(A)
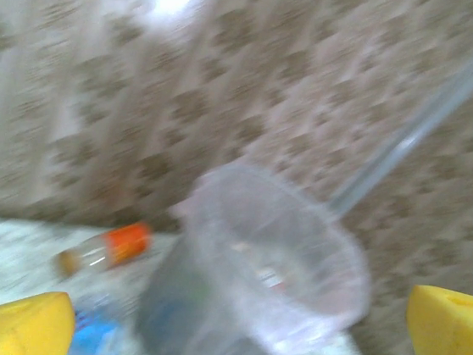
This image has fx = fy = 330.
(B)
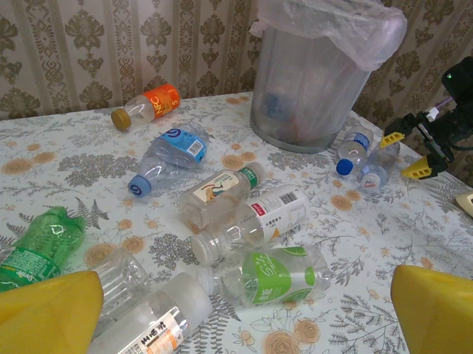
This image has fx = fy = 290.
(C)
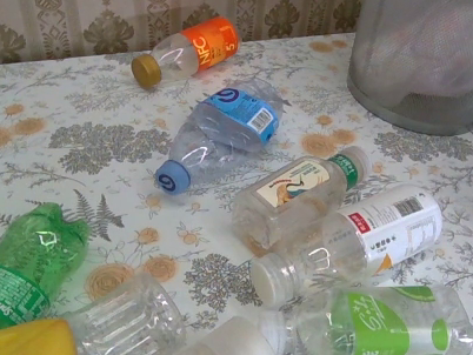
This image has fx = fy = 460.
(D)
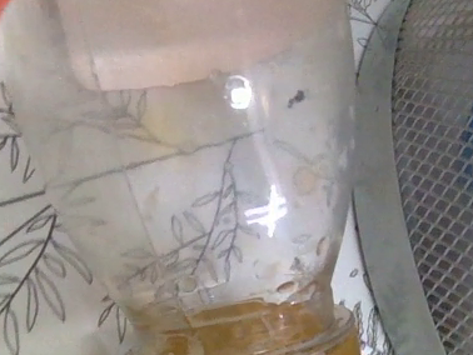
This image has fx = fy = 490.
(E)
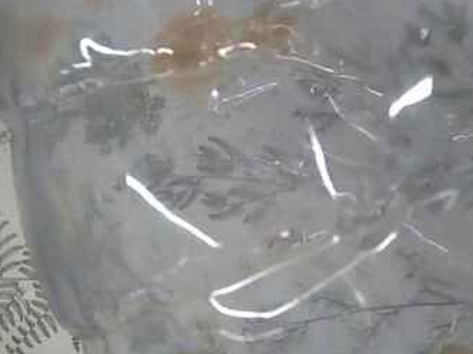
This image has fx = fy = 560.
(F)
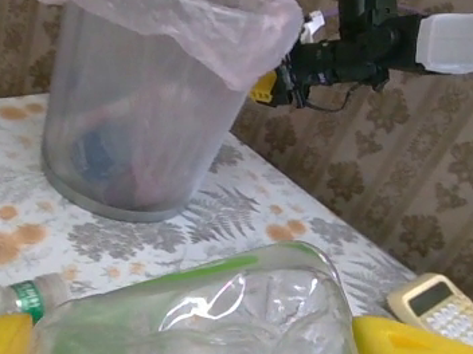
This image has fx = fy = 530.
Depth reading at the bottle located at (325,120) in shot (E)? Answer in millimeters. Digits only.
230

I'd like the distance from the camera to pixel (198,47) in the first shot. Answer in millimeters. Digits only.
473

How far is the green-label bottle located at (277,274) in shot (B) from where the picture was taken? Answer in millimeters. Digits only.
332

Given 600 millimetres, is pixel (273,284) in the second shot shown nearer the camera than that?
yes

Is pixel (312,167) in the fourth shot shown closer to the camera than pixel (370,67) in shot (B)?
yes

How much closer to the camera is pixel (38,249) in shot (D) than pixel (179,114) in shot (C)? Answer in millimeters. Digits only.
491

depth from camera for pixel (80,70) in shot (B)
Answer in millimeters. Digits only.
585

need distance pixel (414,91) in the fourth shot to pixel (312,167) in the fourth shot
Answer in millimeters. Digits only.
62

